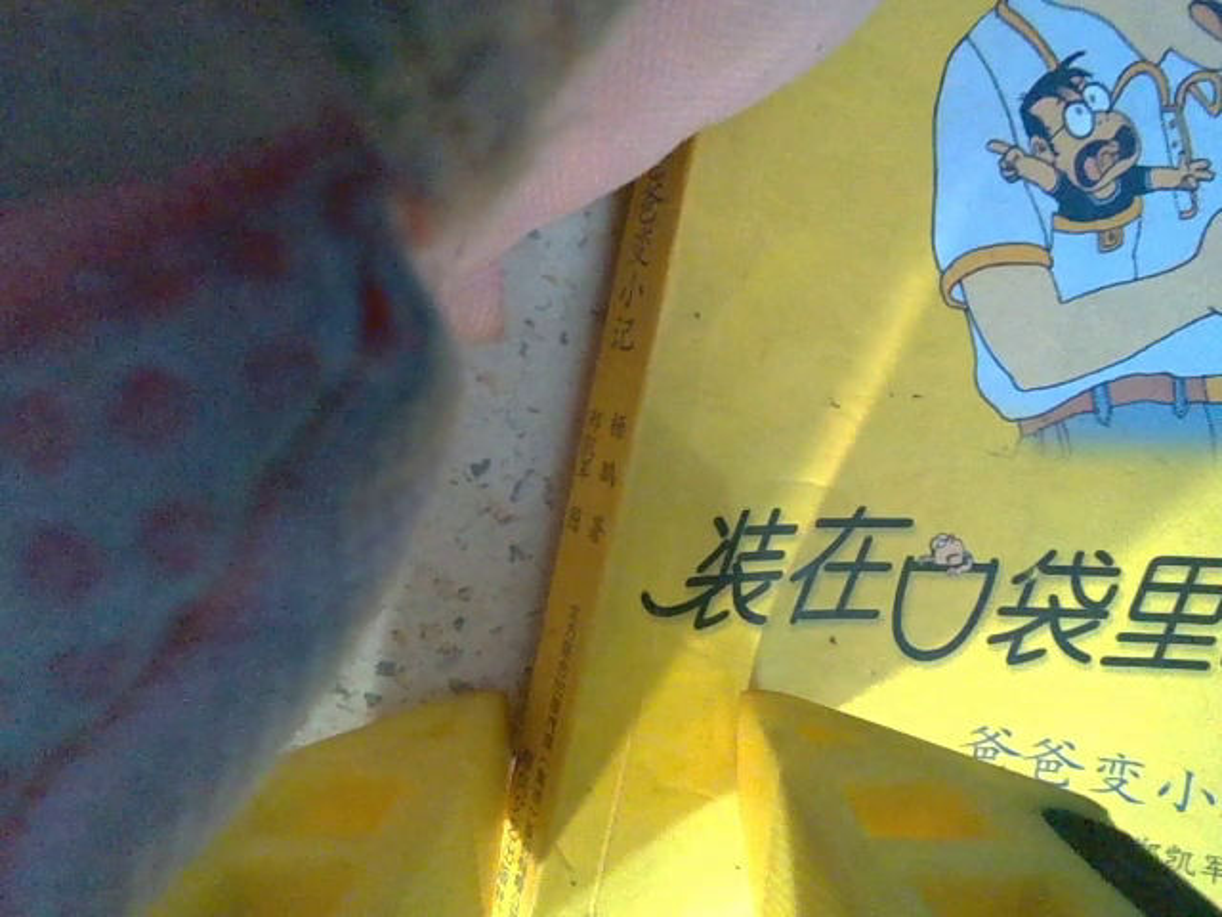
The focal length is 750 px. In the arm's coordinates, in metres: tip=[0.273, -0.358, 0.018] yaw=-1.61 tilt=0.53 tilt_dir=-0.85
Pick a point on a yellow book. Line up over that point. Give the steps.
Yellow book: at (898, 482)
Going straight down, the gripper lands at: (621, 730)
Offset right in the picture ≈ 0.032 m
Offset up in the picture ≈ 0.031 m
Picture right, in the arm's axes = (cos(yaw), sin(yaw)) = (cos(-1.61), sin(-1.61)) = (-0.039, -0.999)
Picture up, in the arm's axes = (-sin(yaw), cos(yaw)) = (0.999, -0.039)
Move = offset right × picture right + offset up × picture up = 0.032 × (-0.039, -0.999) + 0.031 × (0.999, -0.039) = (0.030, -0.033) m
Goal = tip + move = (0.273, -0.358) + (0.030, -0.033) = (0.303, -0.391) m
Length of the move = √(0.030² + (-0.033)²) = 0.045 m
Lined up already (within 0.02 m)? 0.045 ≥ 0.02, so no
